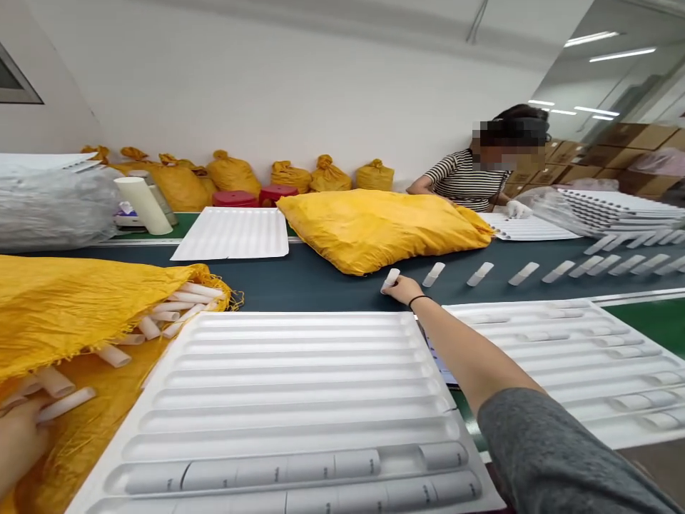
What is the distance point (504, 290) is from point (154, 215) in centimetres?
109.3

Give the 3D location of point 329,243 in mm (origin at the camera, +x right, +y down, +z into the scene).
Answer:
(-36, -50, 610)

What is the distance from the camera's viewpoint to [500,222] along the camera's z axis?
1.096 m

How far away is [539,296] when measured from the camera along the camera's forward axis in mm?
678

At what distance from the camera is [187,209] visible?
1660 mm

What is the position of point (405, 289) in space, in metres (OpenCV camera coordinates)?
(0.137, 0.094, 0.495)

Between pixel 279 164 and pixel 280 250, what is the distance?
1903mm

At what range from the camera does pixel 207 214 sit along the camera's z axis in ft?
2.750

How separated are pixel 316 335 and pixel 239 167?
85.15 inches

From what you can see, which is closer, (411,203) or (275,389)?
(275,389)

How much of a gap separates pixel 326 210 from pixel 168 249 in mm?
531

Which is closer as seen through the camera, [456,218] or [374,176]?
[456,218]

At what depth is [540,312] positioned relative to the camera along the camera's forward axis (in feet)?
1.797

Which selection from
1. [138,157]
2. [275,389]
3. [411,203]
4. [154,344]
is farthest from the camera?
[138,157]

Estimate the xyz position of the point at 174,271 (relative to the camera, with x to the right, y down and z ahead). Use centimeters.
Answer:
(-33.7, 4.0, 44.0)

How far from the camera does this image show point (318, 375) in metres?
0.356

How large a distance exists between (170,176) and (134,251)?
1258mm

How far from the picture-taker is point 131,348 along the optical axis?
0.379 meters

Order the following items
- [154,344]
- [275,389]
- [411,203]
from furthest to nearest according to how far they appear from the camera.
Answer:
[411,203] > [154,344] > [275,389]

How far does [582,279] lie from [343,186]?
6.295 ft

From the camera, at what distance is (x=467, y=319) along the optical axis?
0.492 m

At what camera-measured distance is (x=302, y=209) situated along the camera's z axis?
0.681 meters

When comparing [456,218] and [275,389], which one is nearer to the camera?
[275,389]
